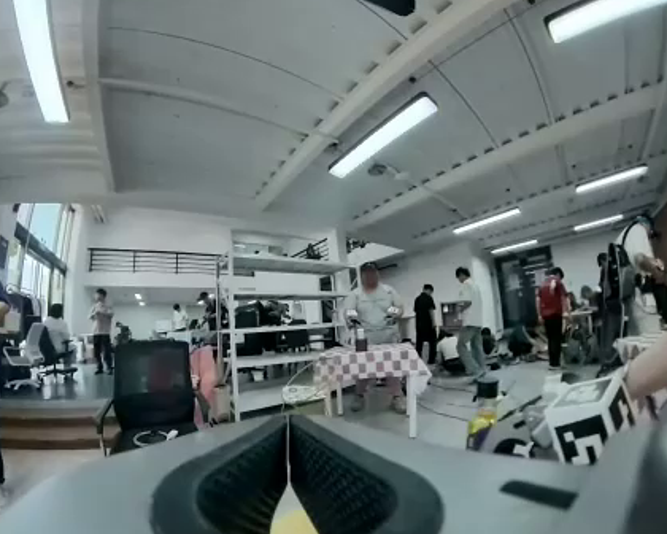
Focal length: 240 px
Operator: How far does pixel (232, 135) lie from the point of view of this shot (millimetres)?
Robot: 2094
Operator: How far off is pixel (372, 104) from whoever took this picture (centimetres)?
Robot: 181.6
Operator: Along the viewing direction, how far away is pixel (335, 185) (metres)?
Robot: 3.319
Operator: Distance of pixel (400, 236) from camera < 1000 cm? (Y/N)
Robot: Y
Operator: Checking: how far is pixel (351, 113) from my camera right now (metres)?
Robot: 1.894
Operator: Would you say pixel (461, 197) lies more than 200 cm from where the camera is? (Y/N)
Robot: Y
